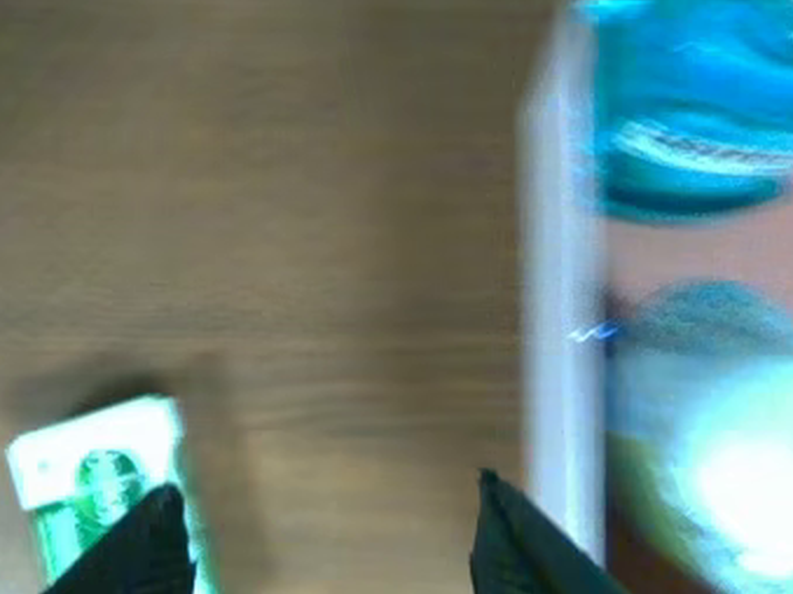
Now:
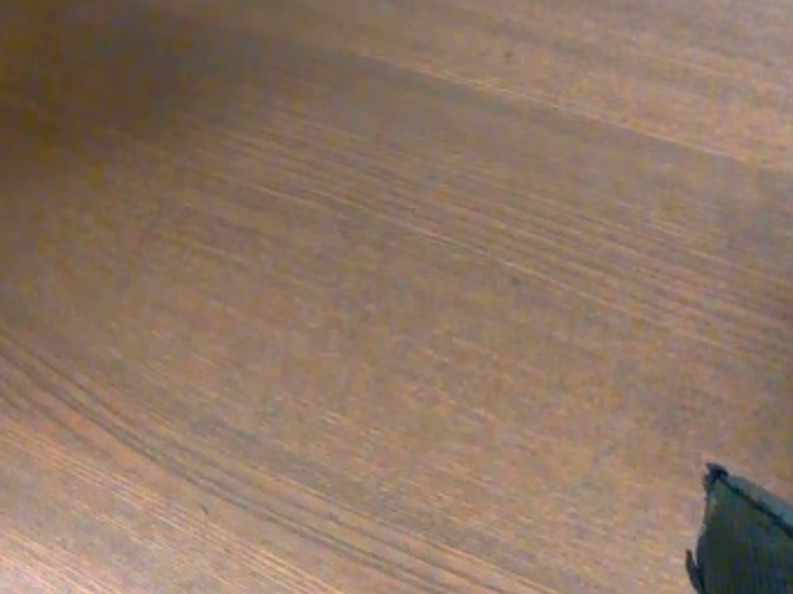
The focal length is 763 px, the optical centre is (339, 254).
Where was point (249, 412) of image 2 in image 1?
out of view
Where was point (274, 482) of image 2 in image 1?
out of view
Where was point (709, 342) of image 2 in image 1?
[263, 6]
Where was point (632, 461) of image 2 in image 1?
[206, 162]
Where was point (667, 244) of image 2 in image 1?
out of view
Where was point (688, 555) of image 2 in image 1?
[278, 238]
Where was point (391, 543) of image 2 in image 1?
out of view
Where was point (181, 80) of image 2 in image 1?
out of view
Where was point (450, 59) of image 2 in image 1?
out of view
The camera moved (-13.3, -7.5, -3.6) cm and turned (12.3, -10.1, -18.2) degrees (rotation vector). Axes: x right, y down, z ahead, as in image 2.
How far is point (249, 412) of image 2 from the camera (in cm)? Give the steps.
Same point in image 1: out of view, so can't triangulate
Estimated depth ≈ 39.7 cm
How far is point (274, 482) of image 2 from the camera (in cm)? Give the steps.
Same point in image 1: out of view, so can't triangulate
Estimated depth ≈ 38.0 cm
